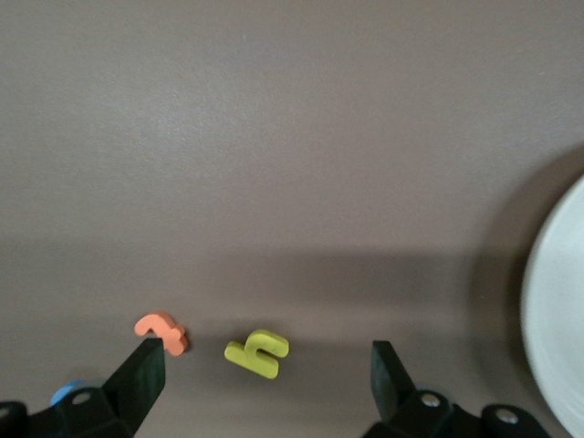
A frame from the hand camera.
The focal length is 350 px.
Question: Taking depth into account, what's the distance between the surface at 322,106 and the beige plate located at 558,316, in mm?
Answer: Approx. 183 millimeters

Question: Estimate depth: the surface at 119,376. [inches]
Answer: Approx. 4.7 inches

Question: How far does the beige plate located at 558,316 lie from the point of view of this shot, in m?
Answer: Approx. 0.202 meters

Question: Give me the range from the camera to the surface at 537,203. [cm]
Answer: Approx. 20.6 centimeters

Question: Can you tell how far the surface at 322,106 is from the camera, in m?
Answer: Approx. 0.205 meters

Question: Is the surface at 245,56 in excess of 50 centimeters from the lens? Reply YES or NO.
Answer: NO

